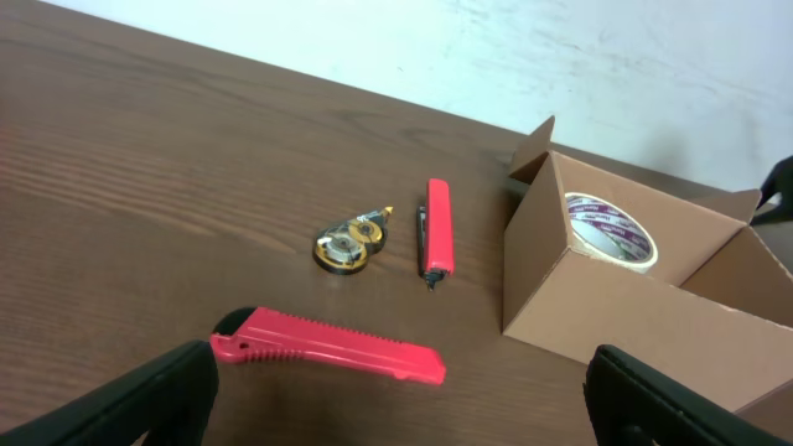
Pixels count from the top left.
the box seen at (698, 315) lateral offset - Right 7.3in
the box seen at (698, 315) distance along gripper axis - 5.0in
